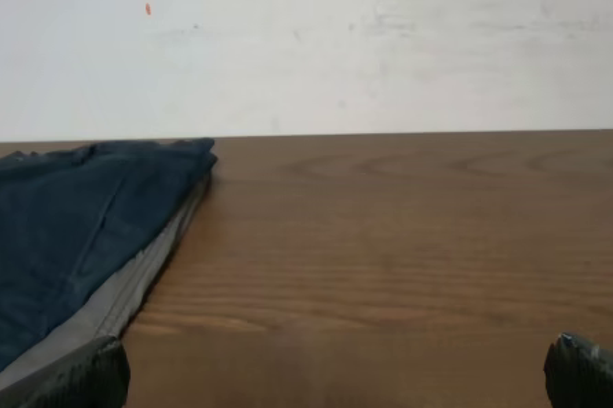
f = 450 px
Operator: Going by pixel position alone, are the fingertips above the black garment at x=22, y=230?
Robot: no
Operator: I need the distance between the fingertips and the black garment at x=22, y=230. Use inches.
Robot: 13 inches
